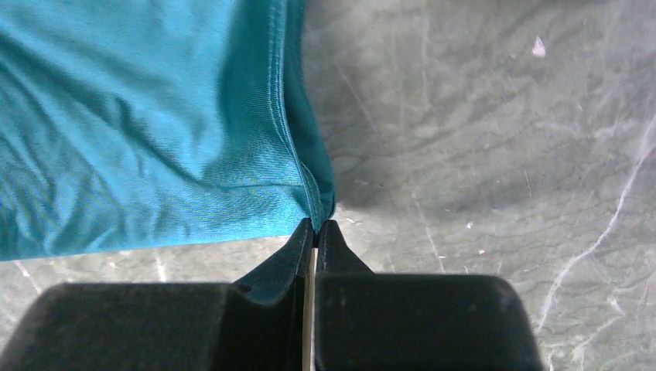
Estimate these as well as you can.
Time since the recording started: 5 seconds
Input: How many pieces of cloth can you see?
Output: Just one
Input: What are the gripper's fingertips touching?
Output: The corner of the teal cloth
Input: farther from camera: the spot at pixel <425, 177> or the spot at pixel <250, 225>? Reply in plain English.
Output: For the spot at pixel <425, 177> versus the spot at pixel <250, 225>, the deeper object is the spot at pixel <250, 225>.
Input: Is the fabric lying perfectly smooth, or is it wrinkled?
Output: The fabric is wrinkled, with soft creases running across it.
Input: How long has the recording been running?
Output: The recording has been running for 5 seconds.
